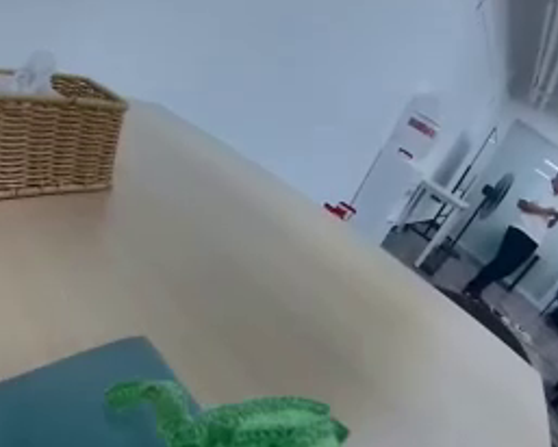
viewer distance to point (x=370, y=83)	1585 millimetres
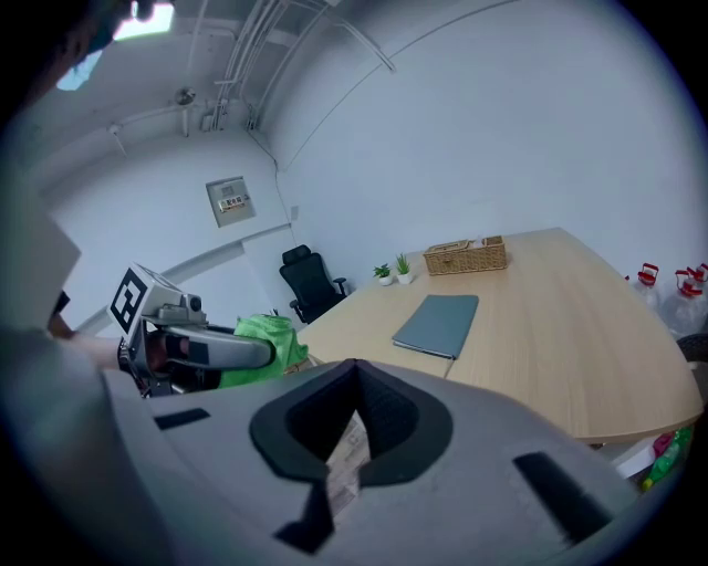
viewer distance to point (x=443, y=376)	252 millimetres
